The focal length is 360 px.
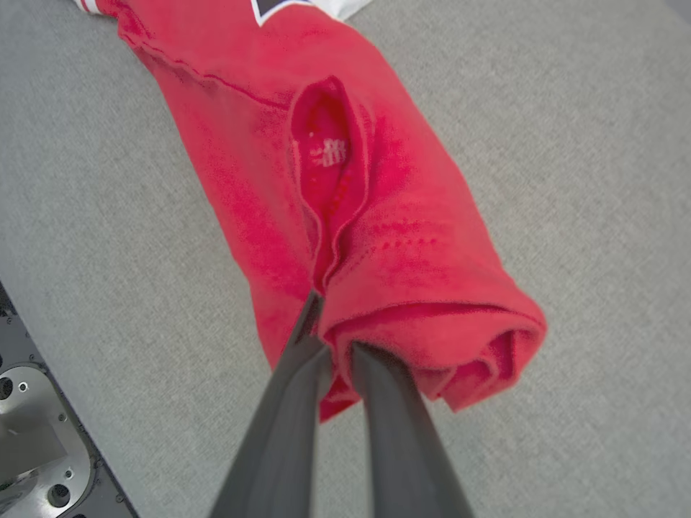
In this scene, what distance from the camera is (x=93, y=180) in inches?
8.52

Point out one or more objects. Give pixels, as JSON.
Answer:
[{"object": "red cloth", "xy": [371, 216]}]

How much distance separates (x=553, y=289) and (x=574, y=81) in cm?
13.2

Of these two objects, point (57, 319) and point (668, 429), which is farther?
point (57, 319)

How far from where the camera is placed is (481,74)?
0.22m

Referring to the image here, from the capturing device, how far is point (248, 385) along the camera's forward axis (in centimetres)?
19.5

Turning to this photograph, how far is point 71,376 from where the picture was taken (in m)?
0.21

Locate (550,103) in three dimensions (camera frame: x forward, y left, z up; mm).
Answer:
(217, -124, 94)

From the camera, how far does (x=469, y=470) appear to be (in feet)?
0.60

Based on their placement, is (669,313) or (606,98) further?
(606,98)

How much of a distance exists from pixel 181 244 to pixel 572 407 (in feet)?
0.77

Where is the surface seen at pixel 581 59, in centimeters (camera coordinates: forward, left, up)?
(22.5, -15.0, 12.7)

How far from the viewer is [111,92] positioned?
222 millimetres

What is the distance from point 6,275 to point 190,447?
0.569 feet

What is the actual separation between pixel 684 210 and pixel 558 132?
8.6 centimetres

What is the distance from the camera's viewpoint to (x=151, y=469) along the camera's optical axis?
0.20m

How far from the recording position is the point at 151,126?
0.22m
